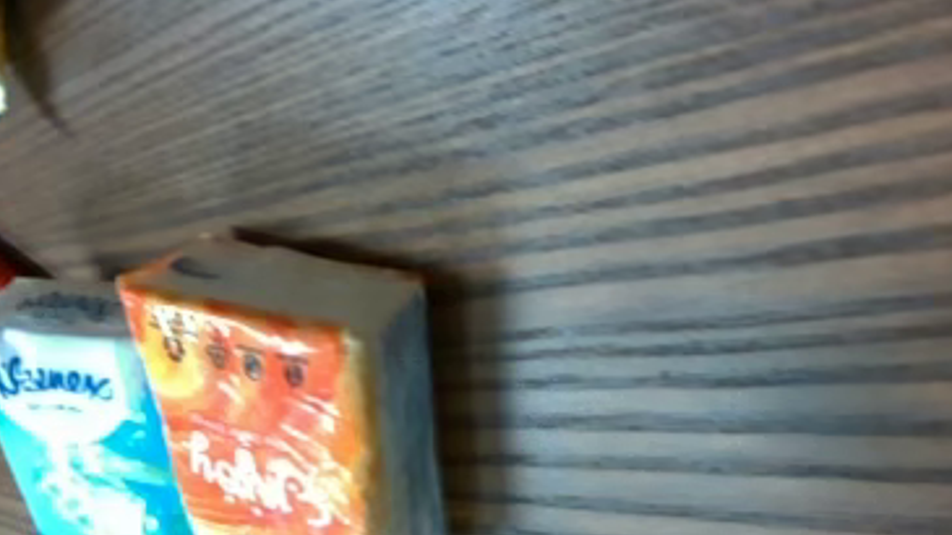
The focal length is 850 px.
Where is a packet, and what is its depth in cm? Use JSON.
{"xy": [280, 335], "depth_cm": 13.0}
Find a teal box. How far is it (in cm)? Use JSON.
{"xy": [48, 348], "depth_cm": 16.8}
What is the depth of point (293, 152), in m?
0.146
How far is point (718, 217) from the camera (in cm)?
11.0
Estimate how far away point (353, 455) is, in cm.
13.5
